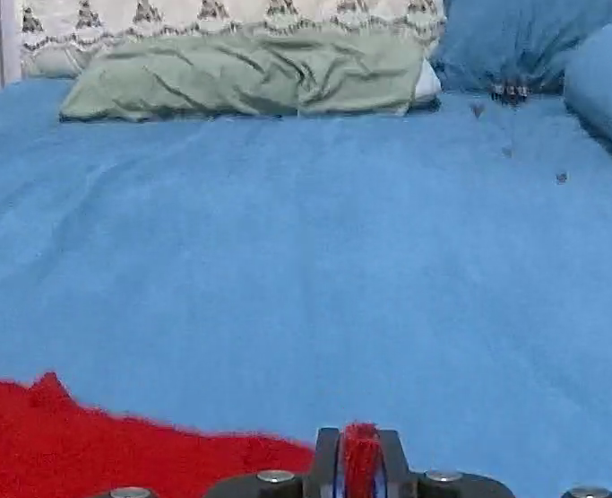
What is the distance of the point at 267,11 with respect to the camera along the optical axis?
139.3cm

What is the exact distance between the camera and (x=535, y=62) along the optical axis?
121.2 centimetres

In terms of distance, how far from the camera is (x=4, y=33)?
1.63 meters

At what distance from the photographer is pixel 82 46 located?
1440 mm

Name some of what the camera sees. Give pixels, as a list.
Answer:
- green pillow [246,76]
